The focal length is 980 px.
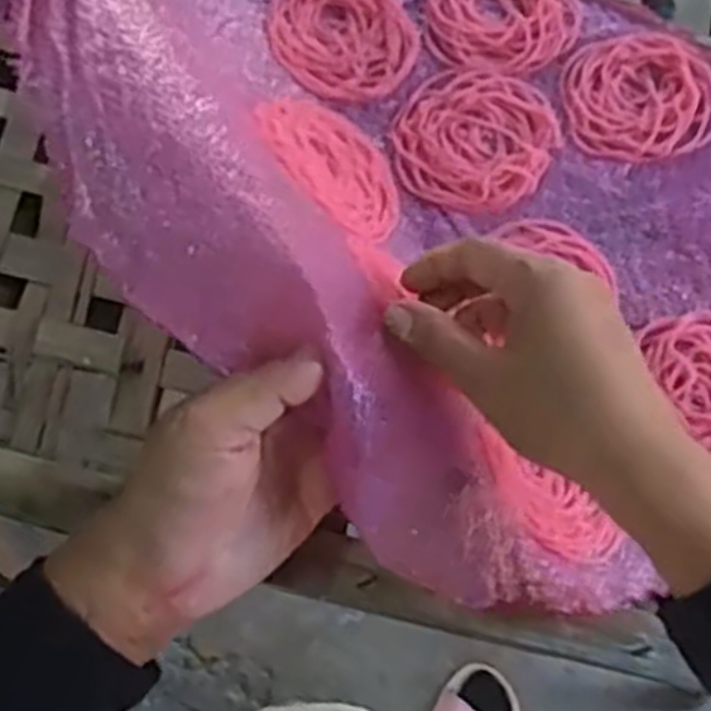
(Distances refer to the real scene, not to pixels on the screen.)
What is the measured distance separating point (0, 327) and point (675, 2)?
381 millimetres

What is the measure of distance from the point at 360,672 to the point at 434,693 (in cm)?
10.0

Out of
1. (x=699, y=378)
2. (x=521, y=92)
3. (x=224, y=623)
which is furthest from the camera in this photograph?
(x=224, y=623)

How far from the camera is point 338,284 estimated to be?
0.381 metres

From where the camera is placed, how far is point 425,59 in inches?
19.92

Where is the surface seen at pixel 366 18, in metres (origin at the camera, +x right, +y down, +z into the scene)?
(0.006, -0.175, 0.514)

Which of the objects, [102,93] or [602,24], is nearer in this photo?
[102,93]

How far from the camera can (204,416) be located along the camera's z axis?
356mm

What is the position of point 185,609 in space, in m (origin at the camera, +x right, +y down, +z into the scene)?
(-0.063, 0.095, 0.368)

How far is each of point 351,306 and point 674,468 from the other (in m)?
0.134

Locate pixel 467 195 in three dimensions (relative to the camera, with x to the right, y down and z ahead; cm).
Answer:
(5.5, -7.9, 48.2)

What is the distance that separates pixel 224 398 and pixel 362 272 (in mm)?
84

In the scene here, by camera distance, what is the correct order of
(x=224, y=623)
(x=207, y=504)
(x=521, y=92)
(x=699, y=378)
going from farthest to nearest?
1. (x=224, y=623)
2. (x=521, y=92)
3. (x=699, y=378)
4. (x=207, y=504)

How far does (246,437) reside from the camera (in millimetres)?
364

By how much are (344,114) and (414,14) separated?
6.9 centimetres

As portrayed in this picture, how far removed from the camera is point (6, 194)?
504 mm

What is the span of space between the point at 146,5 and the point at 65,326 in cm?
15.4

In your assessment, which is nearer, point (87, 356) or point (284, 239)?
point (284, 239)

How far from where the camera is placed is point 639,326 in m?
0.461

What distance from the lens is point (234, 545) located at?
14.70 inches

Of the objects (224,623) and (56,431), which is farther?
(224,623)

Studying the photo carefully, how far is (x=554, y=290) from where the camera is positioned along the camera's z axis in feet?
1.151

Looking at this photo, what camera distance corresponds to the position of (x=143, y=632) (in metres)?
0.366
